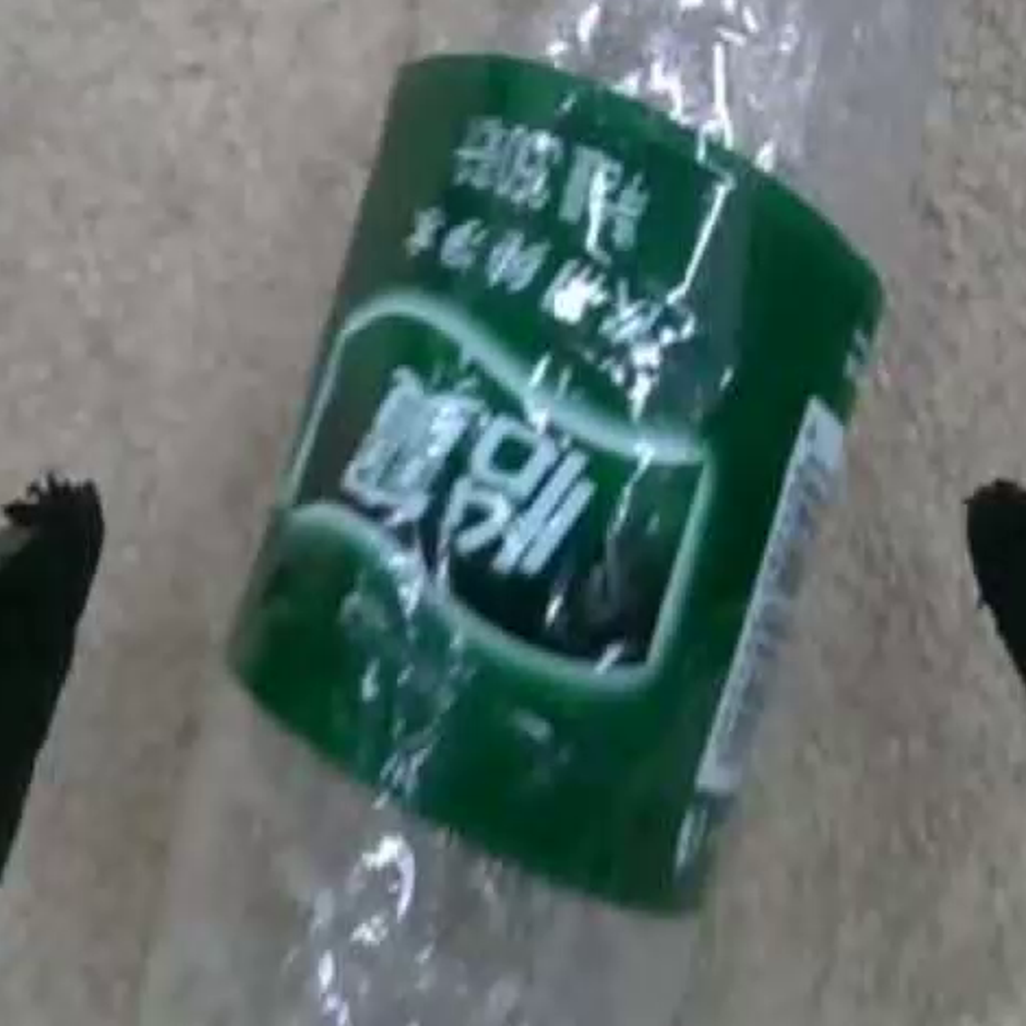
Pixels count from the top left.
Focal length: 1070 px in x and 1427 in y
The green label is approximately 46 mm in width.
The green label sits 89 mm from the camera.
